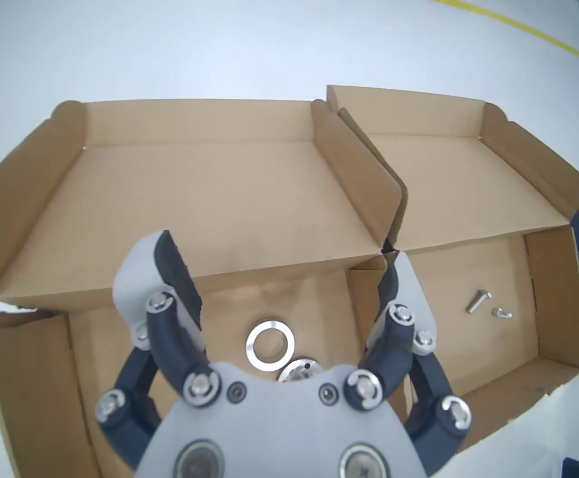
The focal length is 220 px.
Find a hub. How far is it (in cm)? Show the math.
Location: (301, 369)
Opposite edges: (280, 372), (321, 365)
Span in the image = √((321 - 280)² + (372 - 365)²) = 42 px
Physical span ≈ 4.5 cm
Depth = focal length × physical span / span in the image = 220 × 4.5 / 42 = 23.6 cm
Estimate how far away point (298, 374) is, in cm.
22.3
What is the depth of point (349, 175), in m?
0.23
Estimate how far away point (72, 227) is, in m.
0.18
